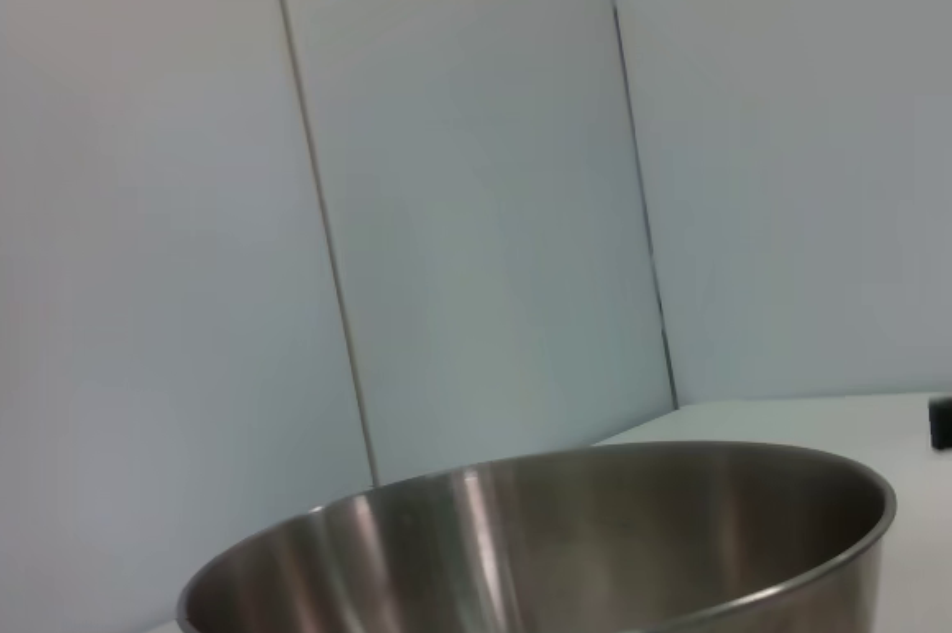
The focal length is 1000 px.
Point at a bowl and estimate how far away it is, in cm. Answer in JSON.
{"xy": [629, 610], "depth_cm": 36.3}
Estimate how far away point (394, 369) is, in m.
0.700
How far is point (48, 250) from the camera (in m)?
0.541
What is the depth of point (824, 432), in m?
0.724
